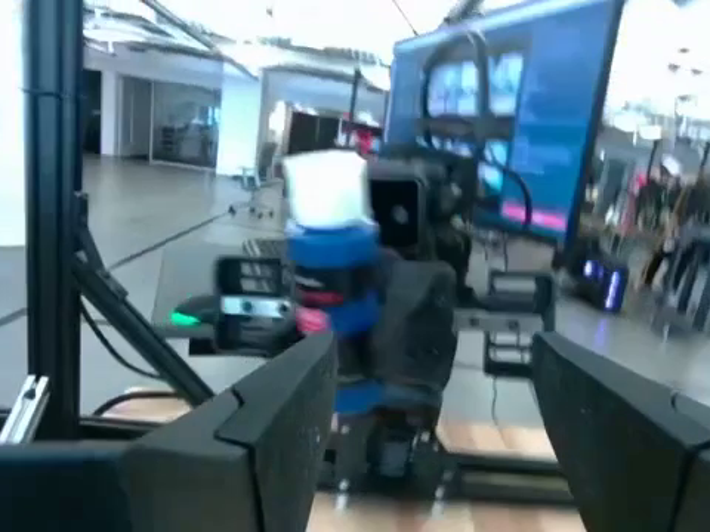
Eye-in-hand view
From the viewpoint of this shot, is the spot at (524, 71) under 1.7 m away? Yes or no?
yes
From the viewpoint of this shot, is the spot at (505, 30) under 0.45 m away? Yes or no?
no
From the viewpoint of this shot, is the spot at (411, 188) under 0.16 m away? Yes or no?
no
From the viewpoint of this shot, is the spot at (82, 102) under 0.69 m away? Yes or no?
yes
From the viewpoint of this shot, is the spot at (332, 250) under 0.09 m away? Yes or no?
no
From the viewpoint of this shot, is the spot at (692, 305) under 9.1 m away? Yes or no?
yes
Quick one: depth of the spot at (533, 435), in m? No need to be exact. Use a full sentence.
Measured from the camera, the spot at (533, 435) is 0.67 m away.
